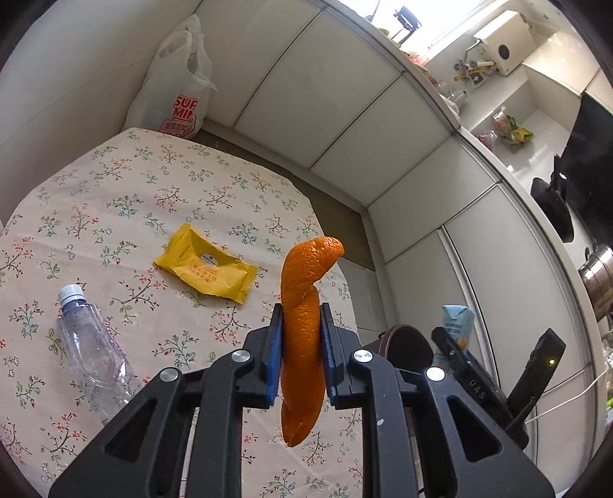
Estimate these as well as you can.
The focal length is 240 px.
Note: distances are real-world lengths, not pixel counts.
[request] Can you estimate how far pixel (191, 248) is from pixel (354, 213)?
[reply] roughly 112.1 cm
[request] Taking pixel (338, 95) as the reference, how far behind it is pixel (290, 134) in depth?
[reply] roughly 14.5 cm
[request] what depth is pixel (191, 248) at
[reply] roughly 29.4 cm
[request] depth from camera for pixel (371, 60)
[reply] roughly 64.3 cm
[request] Estimate the extra distance from the camera to pixel (354, 213) compared with pixel (186, 97).
[reply] roughly 72.6 cm
[request] From where this photo was taken, how far away is pixel (223, 367)?
[reply] roughly 7.0 cm
[request] Tell me how far it is between pixel (186, 97) and pixel (338, 95).
[reply] roughly 56.9 cm
